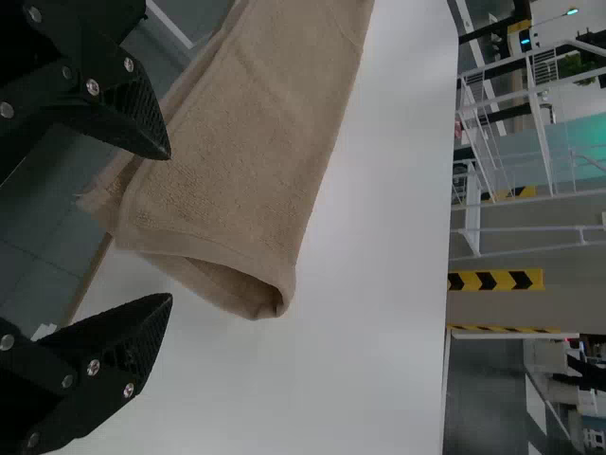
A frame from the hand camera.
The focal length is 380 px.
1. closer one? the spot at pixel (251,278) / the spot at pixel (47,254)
the spot at pixel (251,278)
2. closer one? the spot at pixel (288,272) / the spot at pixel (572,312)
the spot at pixel (288,272)
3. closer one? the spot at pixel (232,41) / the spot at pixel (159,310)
the spot at pixel (159,310)
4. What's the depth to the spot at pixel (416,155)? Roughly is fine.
0.67 meters
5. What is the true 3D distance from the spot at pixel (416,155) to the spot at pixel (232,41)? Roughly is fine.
0.43 meters
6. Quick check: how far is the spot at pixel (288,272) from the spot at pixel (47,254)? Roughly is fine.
0.84 meters
